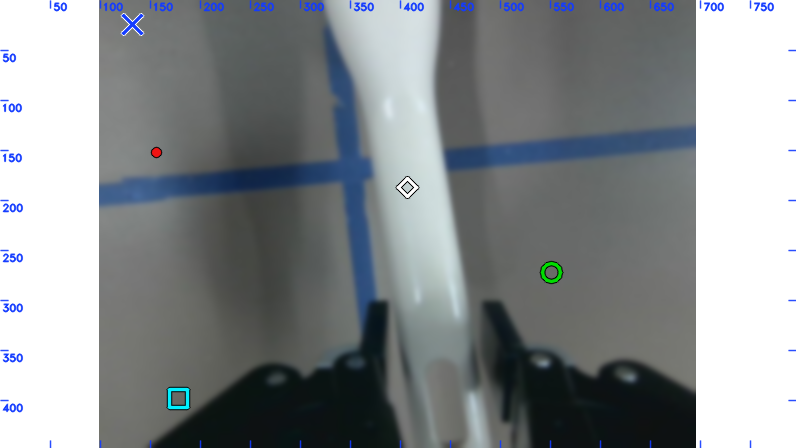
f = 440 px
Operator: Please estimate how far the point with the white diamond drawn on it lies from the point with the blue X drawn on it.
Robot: About 14.0 cm
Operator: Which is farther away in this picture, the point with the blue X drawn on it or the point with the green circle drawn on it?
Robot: The point with the green circle drawn on it
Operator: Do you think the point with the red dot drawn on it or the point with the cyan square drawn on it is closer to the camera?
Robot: The point with the red dot drawn on it
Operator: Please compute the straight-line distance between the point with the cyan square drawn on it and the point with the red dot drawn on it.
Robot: About 12.7 cm
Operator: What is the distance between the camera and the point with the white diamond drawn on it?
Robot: About 13.3 cm
